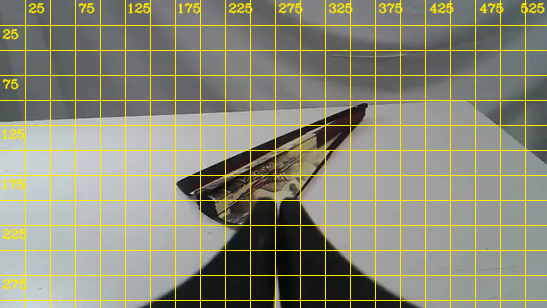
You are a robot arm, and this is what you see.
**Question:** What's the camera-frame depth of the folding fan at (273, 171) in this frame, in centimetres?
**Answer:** 49.1 centimeters

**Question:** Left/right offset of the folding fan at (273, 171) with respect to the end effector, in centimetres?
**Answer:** Left 0.3 centimeters

